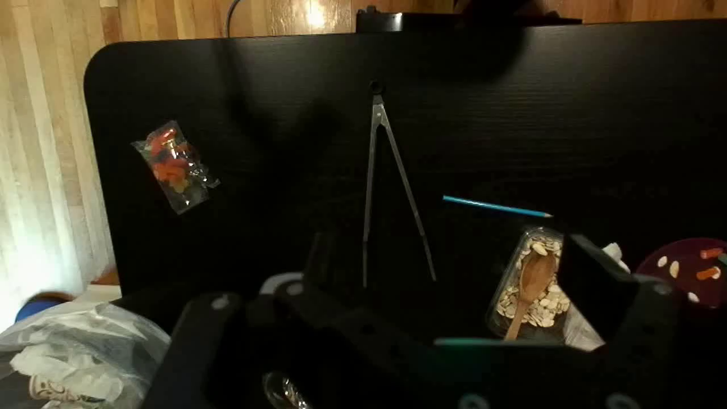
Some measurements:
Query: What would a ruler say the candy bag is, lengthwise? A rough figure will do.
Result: around 6 inches
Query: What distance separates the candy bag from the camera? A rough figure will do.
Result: Maybe 27 inches.
